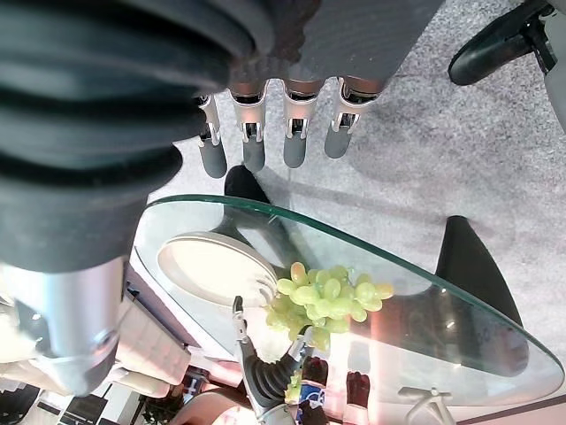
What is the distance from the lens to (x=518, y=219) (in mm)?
712

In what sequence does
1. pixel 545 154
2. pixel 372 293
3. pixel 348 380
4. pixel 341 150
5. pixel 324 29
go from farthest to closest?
pixel 348 380, pixel 545 154, pixel 372 293, pixel 341 150, pixel 324 29

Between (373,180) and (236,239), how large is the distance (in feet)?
1.634

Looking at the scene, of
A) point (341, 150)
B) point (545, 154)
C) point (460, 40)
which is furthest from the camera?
point (545, 154)

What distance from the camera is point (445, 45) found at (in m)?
0.494

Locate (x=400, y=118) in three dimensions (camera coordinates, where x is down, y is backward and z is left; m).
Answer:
(-0.232, -0.604, -0.280)

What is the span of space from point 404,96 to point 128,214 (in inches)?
25.50

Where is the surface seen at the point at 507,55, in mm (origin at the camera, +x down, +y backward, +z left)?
(-274, -446, -381)

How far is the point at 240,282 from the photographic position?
0.446m

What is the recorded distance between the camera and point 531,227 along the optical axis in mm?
720

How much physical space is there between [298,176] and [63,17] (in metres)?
0.784

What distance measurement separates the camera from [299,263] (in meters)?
0.380

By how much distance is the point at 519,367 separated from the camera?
1.577 feet

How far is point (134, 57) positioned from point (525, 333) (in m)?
0.564

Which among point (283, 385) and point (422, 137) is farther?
point (422, 137)

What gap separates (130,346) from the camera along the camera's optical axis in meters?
2.024

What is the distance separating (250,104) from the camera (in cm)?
13.8

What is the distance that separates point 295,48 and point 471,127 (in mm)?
674

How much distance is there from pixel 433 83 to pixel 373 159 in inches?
7.83

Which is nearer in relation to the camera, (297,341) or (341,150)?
(341,150)

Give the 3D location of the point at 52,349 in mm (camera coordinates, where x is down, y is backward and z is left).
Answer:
(32, -72, 56)

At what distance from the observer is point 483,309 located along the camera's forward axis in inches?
14.97

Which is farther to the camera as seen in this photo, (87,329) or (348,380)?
(348,380)
